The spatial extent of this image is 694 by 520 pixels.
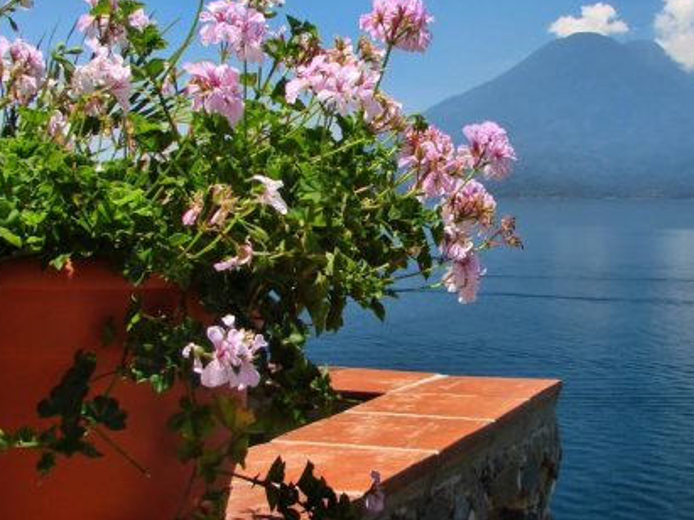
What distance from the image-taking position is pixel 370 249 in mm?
1656

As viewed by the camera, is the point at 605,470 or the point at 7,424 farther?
the point at 605,470

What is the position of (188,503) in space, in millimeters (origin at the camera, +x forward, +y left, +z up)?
(1622, 227, -349)

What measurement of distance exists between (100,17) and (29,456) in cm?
63

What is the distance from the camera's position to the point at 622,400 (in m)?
14.8

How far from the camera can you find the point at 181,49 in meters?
1.71

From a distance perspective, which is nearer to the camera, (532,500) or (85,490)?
(85,490)

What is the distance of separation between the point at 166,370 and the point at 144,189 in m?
0.26

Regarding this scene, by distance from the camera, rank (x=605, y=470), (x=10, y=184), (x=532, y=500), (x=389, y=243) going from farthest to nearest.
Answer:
(x=605, y=470) > (x=532, y=500) > (x=389, y=243) > (x=10, y=184)

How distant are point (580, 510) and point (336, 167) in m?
9.42

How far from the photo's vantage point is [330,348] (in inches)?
585

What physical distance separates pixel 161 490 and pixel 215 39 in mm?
651

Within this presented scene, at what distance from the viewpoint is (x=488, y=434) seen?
302cm

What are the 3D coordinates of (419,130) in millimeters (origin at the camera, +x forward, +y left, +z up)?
(1761, -117, 208)

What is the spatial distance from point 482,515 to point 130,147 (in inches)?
71.4

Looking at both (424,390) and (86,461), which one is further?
(424,390)

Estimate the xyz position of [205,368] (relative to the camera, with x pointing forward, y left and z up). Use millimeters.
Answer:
(1341, 169, -130)

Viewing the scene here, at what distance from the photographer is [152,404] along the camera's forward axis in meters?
1.52

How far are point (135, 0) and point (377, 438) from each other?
1567 millimetres

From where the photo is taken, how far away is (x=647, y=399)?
1484 cm

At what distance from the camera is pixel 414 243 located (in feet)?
5.61

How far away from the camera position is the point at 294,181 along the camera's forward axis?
5.06ft

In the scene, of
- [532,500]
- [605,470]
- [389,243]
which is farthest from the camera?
[605,470]
